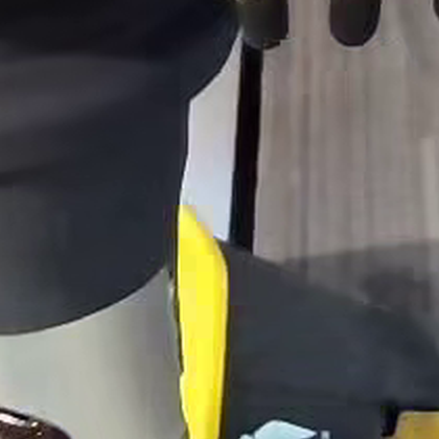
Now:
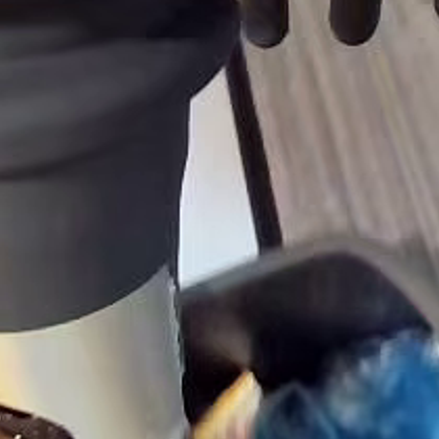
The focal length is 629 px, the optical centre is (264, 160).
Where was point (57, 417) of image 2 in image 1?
on the gripper
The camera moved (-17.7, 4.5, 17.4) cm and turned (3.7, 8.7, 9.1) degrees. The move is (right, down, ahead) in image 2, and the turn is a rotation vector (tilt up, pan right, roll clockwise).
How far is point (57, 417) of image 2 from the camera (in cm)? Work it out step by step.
In image 1: it moves with the camera, so can't triangulate
Estimated depth: about 6.8 cm
